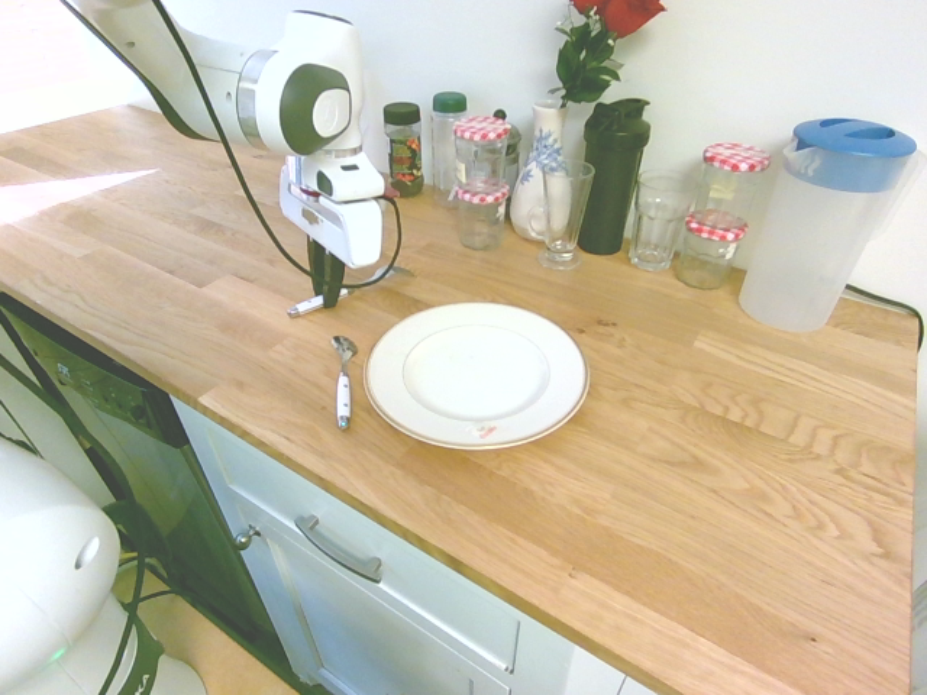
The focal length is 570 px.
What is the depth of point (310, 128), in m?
0.545
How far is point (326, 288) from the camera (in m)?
0.753
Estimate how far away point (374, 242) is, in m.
0.666
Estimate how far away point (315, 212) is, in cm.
70.3
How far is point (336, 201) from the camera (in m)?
0.627
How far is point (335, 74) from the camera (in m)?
0.566
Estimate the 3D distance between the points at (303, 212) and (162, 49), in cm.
24.7
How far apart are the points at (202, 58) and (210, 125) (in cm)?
5.8
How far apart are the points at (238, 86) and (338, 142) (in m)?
0.129
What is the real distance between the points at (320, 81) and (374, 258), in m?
0.201
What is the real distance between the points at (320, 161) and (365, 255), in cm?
11.4
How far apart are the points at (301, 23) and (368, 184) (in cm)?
16.5
